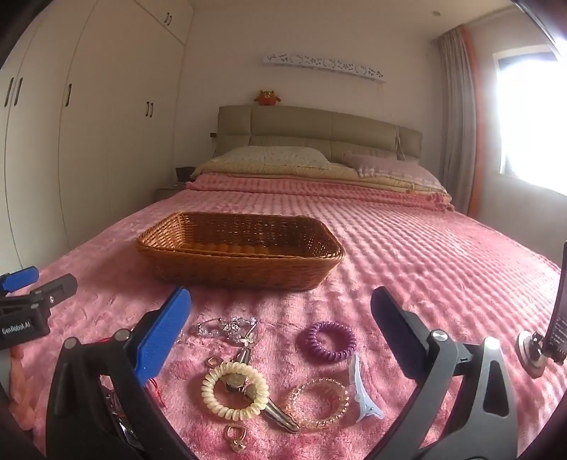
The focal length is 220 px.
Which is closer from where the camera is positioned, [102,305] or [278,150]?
[102,305]

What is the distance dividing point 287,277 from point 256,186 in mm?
869

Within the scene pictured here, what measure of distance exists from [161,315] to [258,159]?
1257mm

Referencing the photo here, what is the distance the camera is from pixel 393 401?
0.421 ft

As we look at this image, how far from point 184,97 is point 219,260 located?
214.3cm

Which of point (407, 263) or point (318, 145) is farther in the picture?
point (318, 145)

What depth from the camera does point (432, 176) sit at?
50.92 inches

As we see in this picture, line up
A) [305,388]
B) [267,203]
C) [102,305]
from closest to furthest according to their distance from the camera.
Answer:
[305,388] → [102,305] → [267,203]

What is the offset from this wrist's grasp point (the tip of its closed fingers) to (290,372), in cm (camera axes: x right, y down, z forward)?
(0.6, 9.4, 4.0)

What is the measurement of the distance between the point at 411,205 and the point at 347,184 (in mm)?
396

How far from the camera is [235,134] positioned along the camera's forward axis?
1.690 metres

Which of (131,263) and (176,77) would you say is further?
(176,77)

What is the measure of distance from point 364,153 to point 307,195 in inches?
39.77

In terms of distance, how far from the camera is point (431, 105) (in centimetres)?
167.3

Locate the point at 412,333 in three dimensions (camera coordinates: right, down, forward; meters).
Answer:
(0.048, 0.039, 0.064)

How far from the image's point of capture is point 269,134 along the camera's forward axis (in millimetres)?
1688

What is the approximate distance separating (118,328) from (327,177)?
1.216 metres

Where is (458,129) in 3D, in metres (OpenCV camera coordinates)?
(1.771, -1.013, 1.494)

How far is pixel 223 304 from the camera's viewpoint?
10.02 inches

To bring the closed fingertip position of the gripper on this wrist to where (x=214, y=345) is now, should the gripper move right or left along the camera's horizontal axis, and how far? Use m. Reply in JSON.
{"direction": "left", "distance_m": 0.070}

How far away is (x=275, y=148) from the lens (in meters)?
1.341

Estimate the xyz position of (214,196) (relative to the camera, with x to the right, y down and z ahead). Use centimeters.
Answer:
(-28.3, -13.9, 87.5)

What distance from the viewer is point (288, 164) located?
1.237 metres

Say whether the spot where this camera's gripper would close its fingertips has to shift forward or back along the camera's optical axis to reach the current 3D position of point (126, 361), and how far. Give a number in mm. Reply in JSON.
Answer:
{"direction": "back", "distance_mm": 83}

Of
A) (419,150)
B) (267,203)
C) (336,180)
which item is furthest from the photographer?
(419,150)

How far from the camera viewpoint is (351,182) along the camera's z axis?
48.23 inches

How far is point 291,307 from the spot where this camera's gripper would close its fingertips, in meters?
0.145
